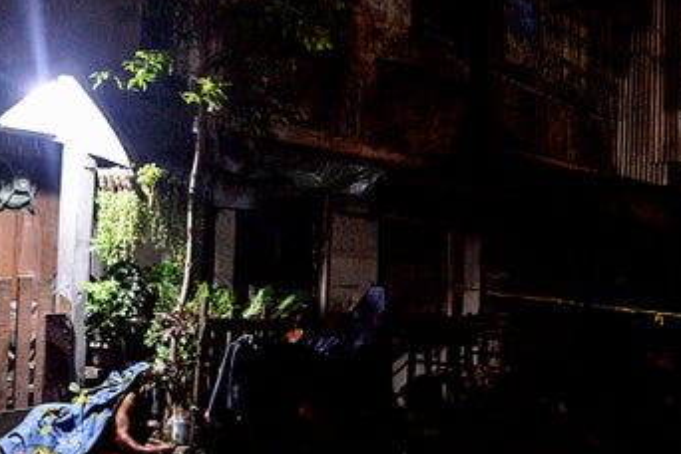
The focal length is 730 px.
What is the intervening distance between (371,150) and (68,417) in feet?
22.8

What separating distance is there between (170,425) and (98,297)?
7.26ft

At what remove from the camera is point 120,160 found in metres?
10.8

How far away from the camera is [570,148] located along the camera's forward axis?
18.7 meters

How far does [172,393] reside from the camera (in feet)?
30.9

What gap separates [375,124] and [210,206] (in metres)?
4.11

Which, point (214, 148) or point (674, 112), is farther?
point (674, 112)

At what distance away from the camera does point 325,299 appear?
40.1ft

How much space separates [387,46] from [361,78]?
41.4 inches

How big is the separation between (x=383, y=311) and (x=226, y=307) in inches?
104

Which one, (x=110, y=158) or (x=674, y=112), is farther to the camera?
(x=674, y=112)

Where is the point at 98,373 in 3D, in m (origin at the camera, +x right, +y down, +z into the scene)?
(-3.34, 2.04, 10.41)

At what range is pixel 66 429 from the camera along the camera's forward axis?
8.76 meters

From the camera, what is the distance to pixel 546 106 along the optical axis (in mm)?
17795

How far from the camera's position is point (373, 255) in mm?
13386

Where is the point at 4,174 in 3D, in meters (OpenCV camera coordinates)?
(-4.68, -0.73, 10.70)

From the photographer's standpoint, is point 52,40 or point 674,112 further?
point 674,112

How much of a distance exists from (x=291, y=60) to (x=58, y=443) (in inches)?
235

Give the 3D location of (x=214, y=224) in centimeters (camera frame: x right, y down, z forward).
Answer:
(-188, -4, 1125)

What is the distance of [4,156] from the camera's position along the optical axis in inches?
422

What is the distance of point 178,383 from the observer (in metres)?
9.49
